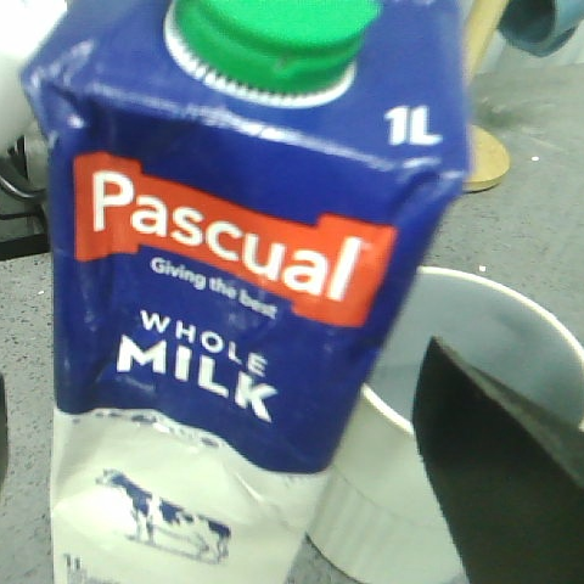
Tool tip moves 30 millimeters along its heading. Still short of the cup @ (382, 499) afterwards? Return a boolean. true
What's the planar correction from the current tool axis to the cup @ (382, 499) (mm)? A rough figure will do. 56 millimeters to the right, 64 millimeters down
For the gripper to line up with the carton @ (235, 303), what vertical move in the gripper's frame is needed (mm)? A rough figure will do. 30 millimeters up
